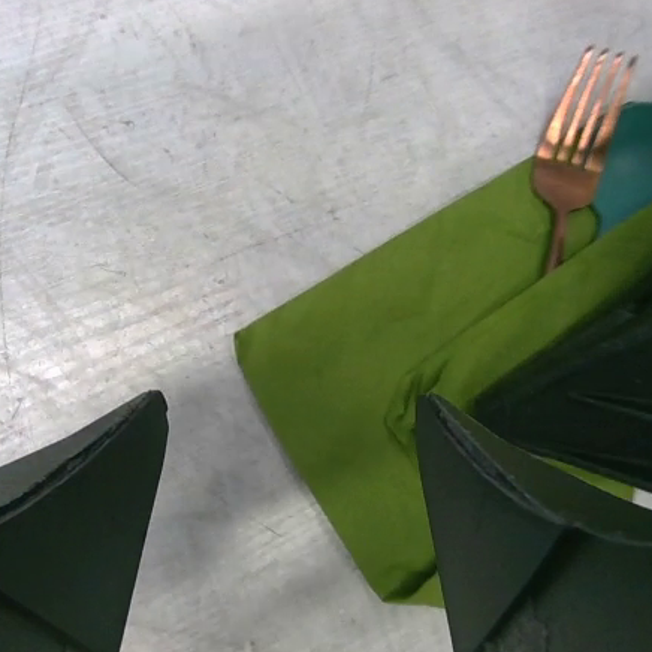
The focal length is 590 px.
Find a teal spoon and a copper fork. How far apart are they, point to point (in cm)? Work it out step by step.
Teal spoon: pixel (649, 162), depth ≈ 23.2 cm
Copper fork: pixel (573, 150), depth ≈ 23.3 cm
Offset in the image plane ≈ 3.0 cm
Depth offset = 23.3 − 23.2 = 0.1 cm
Total distance = √(offset in the image plane² + depth offset²) = √(3.0² + 0.1²) = 3.0 cm
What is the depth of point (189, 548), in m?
0.207
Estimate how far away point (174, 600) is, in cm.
20.5
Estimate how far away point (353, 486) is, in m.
0.217
